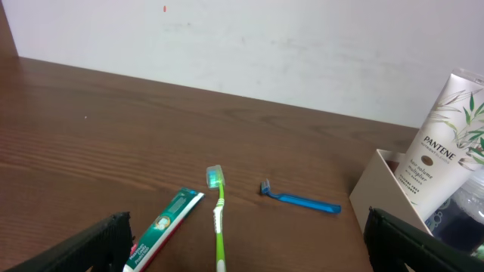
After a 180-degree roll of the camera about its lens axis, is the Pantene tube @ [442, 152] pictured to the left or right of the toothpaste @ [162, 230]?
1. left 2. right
1. left
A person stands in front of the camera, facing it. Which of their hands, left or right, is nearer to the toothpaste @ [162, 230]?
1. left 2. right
2. right
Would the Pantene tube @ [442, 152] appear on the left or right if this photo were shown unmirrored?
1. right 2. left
1. right
